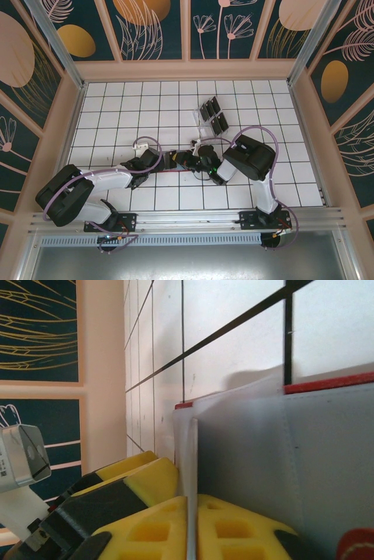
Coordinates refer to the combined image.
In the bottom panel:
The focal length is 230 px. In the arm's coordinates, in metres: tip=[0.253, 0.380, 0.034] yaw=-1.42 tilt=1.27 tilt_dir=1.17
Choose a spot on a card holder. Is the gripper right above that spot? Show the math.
Card holder: at (327, 437)
Going straight down, the gripper lands at: (229, 503)
Error right in the picture ≈ 0.046 m
Error up in the picture ≈ 0.027 m
Picture right, in the arm's axes = (cos(yaw), sin(yaw)) = (cos(-1.42), sin(-1.42)) = (0.150, -0.989)
Picture up, in the arm's axes = (-sin(yaw), cos(yaw)) = (0.989, 0.150)
Move = error right · picture right + error up · picture up = 0.046 · (0.150, -0.989) + 0.027 · (0.989, 0.150) = (0.034, -0.041) m
New position = tip + move = (0.253, 0.380) + (0.034, -0.041) = (0.287, 0.339) m
Distance to move = √(0.034² + (-0.041)²) = 0.053 m
Lined up (within 0.02 m)? 0.053 ≥ 0.02, so no
